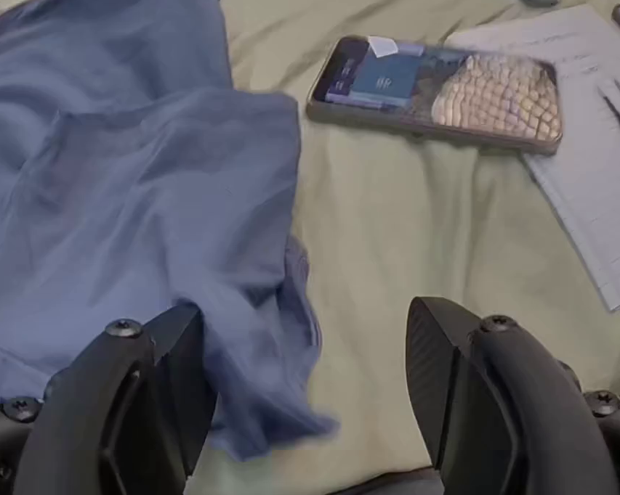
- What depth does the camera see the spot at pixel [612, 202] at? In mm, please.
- 186mm
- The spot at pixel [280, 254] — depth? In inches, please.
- 7.1in
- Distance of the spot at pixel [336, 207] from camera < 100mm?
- No
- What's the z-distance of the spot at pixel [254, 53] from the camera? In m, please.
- 0.272m
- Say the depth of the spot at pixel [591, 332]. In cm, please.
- 16.2cm
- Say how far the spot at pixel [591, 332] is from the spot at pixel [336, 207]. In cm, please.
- 14.0cm
